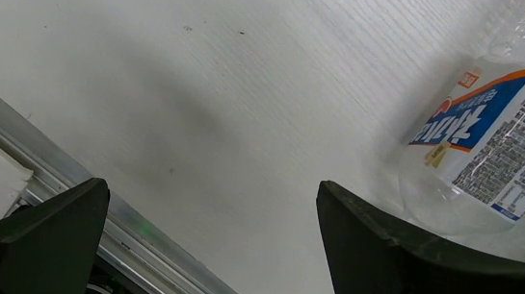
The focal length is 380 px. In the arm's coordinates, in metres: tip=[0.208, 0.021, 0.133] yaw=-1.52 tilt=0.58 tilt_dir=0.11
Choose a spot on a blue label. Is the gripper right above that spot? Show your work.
Blue label: at (460, 122)
Going straight down, the gripper lands at: (224, 116)
Error right in the image ≈ 0.137 m
Error up in the image ≈ 0.010 m
Image right, in the arm's axes = (cos(yaw), sin(yaw)) = (cos(-1.52), sin(-1.52)) = (0.051, -0.999)
Image up, in the arm's axes = (-sin(yaw), cos(yaw)) = (0.999, 0.051)
Move = error right · image right + error up · image up = 0.137 · (0.051, -0.999) + 0.010 · (0.999, 0.051) = (0.017, -0.136) m
Goal = tip + move = (0.208, 0.021) + (0.017, -0.136) = (0.225, -0.115) m
Length of the move = √(0.017² + (-0.136)²) = 0.137 m
Lined up (within 0.02 m)? 0.137 ≥ 0.02, so no
